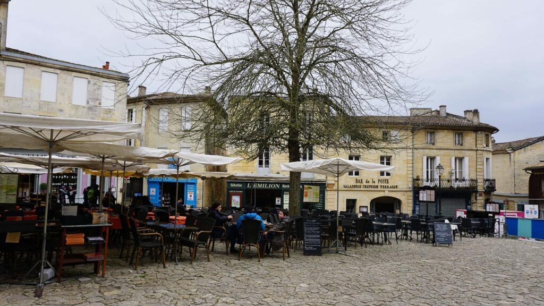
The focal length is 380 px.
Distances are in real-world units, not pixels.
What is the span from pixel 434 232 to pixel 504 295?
21.7 feet

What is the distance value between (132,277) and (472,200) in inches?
1235

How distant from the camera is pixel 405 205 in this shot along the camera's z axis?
2892cm

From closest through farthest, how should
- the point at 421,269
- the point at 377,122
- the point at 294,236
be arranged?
the point at 421,269 < the point at 294,236 < the point at 377,122

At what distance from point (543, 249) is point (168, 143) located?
23820mm

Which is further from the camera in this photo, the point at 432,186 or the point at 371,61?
the point at 432,186

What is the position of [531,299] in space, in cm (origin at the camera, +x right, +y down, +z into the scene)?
(402, 227, 586)

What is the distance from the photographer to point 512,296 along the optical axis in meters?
6.00

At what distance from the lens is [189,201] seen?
27.3 meters

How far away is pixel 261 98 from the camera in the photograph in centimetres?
1138

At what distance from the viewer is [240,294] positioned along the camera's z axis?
5.54 metres

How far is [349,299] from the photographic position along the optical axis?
5477 mm

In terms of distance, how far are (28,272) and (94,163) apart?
5.46 meters

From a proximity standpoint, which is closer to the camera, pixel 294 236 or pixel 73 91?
pixel 294 236

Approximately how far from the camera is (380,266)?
26.7 feet

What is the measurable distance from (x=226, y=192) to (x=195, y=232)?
17805 millimetres

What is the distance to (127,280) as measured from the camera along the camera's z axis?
19.9ft

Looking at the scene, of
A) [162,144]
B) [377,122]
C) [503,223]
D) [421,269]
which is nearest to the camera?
[421,269]

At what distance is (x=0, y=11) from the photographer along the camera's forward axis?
68.9 ft

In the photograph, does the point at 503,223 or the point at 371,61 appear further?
the point at 503,223

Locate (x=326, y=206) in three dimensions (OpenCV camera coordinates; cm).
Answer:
(404, 396, 2777)

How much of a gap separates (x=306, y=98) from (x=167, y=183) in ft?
65.7

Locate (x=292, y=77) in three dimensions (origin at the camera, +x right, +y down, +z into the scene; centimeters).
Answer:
(64, -230, 1155)
